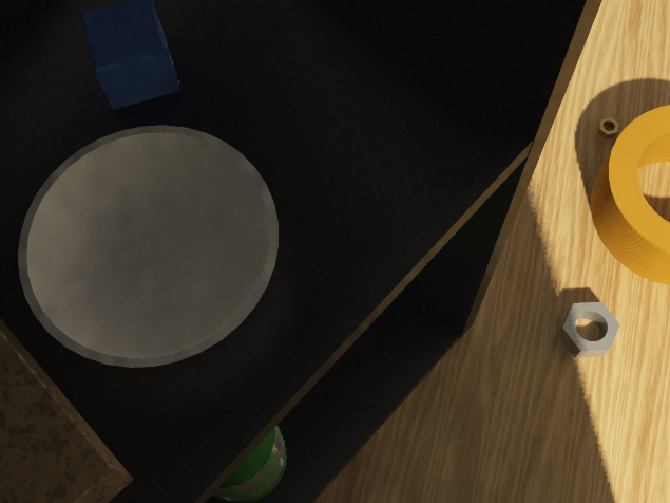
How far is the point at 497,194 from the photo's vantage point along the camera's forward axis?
0.386 meters

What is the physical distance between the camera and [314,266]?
0.314 meters

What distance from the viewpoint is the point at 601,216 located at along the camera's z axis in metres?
0.587

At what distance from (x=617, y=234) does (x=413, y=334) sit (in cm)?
15.1

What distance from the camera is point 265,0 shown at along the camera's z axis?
360 millimetres

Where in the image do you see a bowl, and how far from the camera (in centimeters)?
[148,246], 31.5 centimeters

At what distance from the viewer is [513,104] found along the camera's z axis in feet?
1.060

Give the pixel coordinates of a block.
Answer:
(130,52)

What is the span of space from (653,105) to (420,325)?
248mm

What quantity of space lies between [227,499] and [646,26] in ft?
1.526

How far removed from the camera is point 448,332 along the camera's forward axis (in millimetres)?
565

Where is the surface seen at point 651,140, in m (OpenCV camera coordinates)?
(0.209, -0.074, 0.575)

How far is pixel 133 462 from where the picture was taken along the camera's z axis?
290mm

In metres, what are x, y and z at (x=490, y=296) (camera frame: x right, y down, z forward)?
(0.105, 0.030, 0.587)

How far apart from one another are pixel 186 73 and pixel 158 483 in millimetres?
160

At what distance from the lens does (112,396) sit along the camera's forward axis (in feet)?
0.979

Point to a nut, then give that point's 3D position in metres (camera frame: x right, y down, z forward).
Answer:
(610, 124), at (0.200, -0.092, 0.631)
